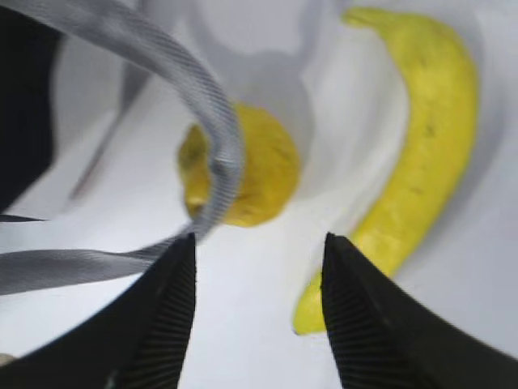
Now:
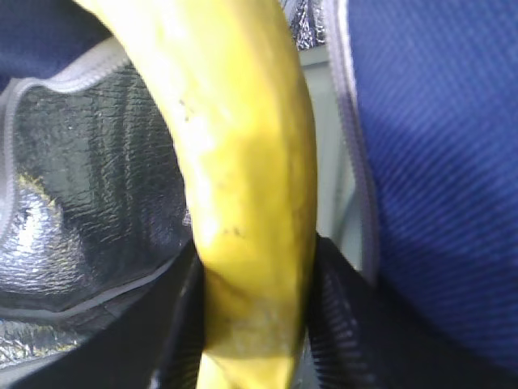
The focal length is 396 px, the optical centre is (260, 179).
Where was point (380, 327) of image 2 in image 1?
on the gripper
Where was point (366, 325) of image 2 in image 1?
on the gripper
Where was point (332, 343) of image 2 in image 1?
on the gripper
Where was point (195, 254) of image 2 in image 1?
on the gripper
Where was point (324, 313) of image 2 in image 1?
on the gripper
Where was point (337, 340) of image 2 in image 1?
on the gripper
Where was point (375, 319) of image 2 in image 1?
on the gripper
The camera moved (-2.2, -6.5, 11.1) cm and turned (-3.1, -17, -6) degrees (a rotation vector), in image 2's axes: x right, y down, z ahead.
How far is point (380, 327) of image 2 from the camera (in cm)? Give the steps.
Match in image 1: it moves with the camera, so can't triangulate
Estimated depth ≈ 7.3 cm
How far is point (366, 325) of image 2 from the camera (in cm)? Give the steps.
Match in image 1: it moves with the camera, so can't triangulate
Estimated depth ≈ 7.4 cm
